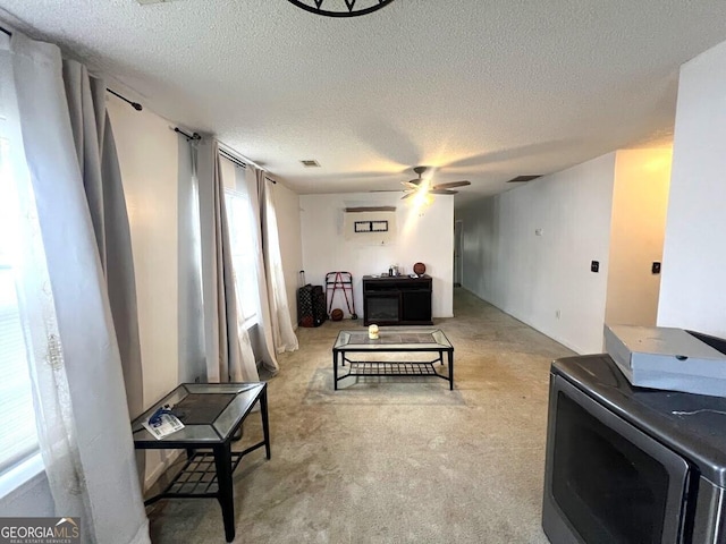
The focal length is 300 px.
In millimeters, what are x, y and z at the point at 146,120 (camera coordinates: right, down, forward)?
(-1328, -931, 1855)

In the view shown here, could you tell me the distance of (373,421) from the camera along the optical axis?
93.4 inches

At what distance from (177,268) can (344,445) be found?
1705 millimetres

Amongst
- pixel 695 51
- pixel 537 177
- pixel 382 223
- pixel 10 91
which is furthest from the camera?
pixel 382 223

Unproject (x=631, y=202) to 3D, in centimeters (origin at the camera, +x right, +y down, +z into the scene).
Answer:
(277, -72, 311)

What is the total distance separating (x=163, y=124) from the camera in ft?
6.60

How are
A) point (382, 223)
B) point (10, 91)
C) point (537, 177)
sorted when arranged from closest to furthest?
1. point (10, 91)
2. point (537, 177)
3. point (382, 223)

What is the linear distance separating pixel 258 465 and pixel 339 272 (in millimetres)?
3778

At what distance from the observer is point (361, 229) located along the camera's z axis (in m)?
5.39

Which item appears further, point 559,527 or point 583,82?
point 583,82

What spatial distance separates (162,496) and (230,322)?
46.7 inches

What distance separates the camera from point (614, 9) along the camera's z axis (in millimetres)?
1114

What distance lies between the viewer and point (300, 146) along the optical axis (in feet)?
8.80

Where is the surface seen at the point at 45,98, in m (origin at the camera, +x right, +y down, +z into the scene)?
(-1.20, -0.66, 1.14)

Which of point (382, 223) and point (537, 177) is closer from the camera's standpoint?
point (537, 177)

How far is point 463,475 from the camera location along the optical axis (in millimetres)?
1811

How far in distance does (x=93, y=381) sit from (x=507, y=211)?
5.95 metres

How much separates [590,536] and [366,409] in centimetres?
165

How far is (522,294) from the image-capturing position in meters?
5.04

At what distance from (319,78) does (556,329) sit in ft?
13.8

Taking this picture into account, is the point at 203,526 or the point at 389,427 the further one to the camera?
the point at 389,427

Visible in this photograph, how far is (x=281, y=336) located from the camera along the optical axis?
393 centimetres

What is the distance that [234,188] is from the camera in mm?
3213
